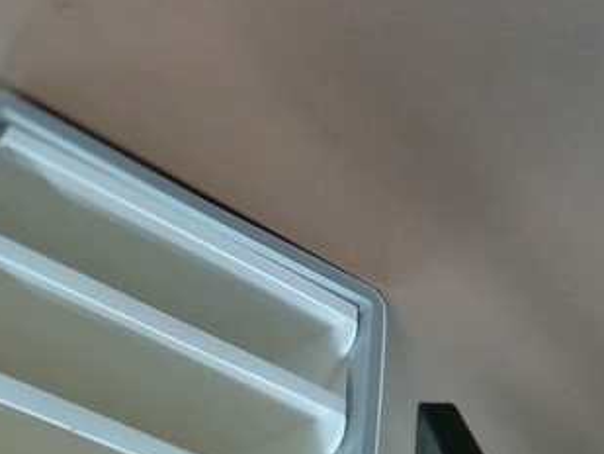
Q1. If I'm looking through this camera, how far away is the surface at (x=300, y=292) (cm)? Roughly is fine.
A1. about 49 centimeters

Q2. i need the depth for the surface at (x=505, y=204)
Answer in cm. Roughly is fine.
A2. about 43 centimeters

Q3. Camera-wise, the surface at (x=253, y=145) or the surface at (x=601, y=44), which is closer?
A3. the surface at (x=601, y=44)

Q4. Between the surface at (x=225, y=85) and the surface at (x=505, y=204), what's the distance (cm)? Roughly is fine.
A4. about 17 centimeters

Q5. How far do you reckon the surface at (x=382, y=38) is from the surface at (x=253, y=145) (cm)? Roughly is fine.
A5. about 11 centimeters

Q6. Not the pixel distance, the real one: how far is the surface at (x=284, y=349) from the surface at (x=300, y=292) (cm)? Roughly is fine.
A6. about 5 centimeters

